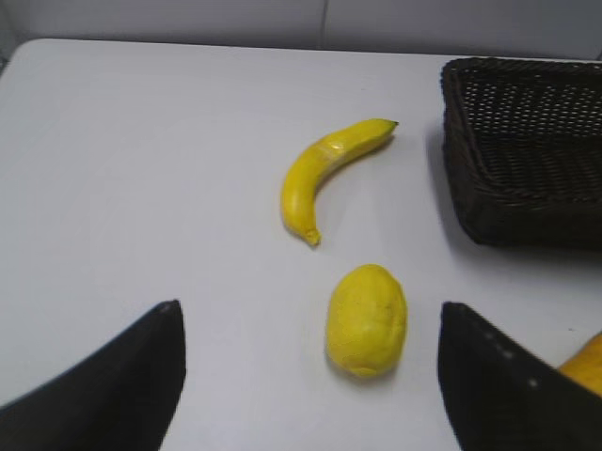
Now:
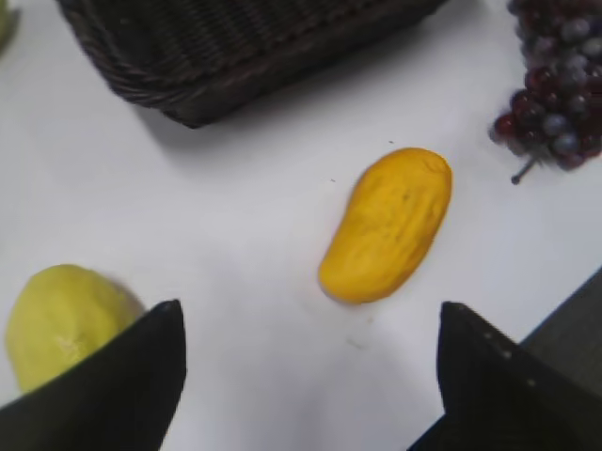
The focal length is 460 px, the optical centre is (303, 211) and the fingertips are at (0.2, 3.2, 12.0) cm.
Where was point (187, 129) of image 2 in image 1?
[473, 243]
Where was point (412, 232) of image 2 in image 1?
out of view
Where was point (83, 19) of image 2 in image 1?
[467, 143]
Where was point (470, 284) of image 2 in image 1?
out of view
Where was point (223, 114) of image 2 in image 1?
[504, 241]
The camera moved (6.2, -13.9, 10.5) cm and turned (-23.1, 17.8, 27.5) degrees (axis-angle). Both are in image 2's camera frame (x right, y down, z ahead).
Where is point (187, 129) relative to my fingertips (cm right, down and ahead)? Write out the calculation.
Match in image 1: (473, 243)
Lens distortion: small
With the camera's turn undone = (473, 243) rotated by (23.1, -17.8, -27.5) degrees = (284, 9)
Shift in y = 9 - 129 = -120 px
Pixels from centre = 9 - 211 = -202 px
Depth = (focal length × move down - pixels from centre × move ahead) / shift = (460 × (-13.9) - (-202) × 10.5) / (-120) = (-6394 - (-2121)) / (-120) = -4273 / (-120) = 35.6 cm
Right of the camera = (x - centre x) × depth / focal length = (187 - 303) × 35.6 / 460 = -9.0 cm
Down from the camera = (y - centre y) × depth / focal length = (129 - 211) × 35.6 / 460 = -6.3 cm
Offset = (right, down, depth) - fingertips = (-9.0, -6.3, 35.6) - (0.2, 3.2, 12.0) = (-9.2, -9.5, 23.6) cm
Between the fingers? no
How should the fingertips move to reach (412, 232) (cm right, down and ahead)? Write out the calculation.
Match in image 1: out of view, so can't triangulate
Depth by eye ≈ 29.5 cm
Right of the camera = (x - centre x) × depth / focal length = (412 - 303) × 29.5 / 460 = 7.0 cm
Down from the camera = (y - centre y) × depth / focal length = (232 - 211) × 29.5 / 460 = 1.3 cm
Offset = (right, down, depth) - fingertips = (7.0, 1.3, 29.5) - (0.2, 3.2, 12.0) = (6.8, -1.9, 17.5) cm
Between the fingers? no
